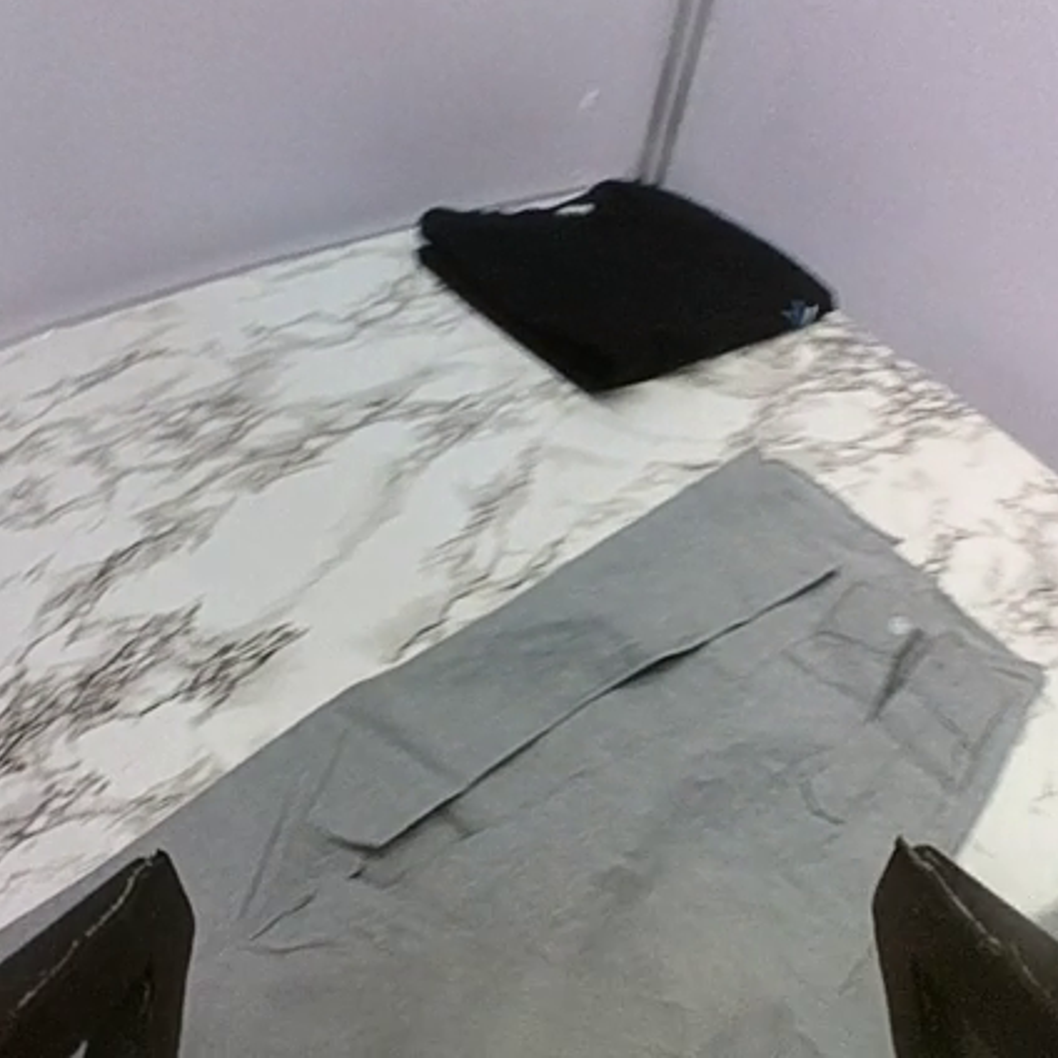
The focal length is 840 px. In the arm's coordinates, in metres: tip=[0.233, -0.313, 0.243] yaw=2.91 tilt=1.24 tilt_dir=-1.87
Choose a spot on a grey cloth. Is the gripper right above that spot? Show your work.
Grey cloth: at (595, 832)
Spot straight below the gripper: below the picture
Gap right in the picture ≈ 0.066 m
Gap up in the picture ≈ 0.106 m
Picture right, in the arm's axes = (cos(yaw), sin(yaw)) = (cos(2.91), sin(2.91)) = (-0.973, 0.230)
Picture up, in the arm's axes = (-sin(yaw), cos(yaw)) = (-0.230, -0.973)
Move = gap right × picture right + gap up × picture up = 0.066 × (-0.973, 0.230) + 0.106 × (-0.230, -0.973) = (-0.089, -0.088) m
Target = tip + move = (0.233, -0.313) + (-0.089, -0.088) = (0.144, -0.401) m
Length of the move = √((-0.089)² + (-0.088)²) = 0.125 m
Lined up (within 0.02 m)? 0.125 ≥ 0.02, so no
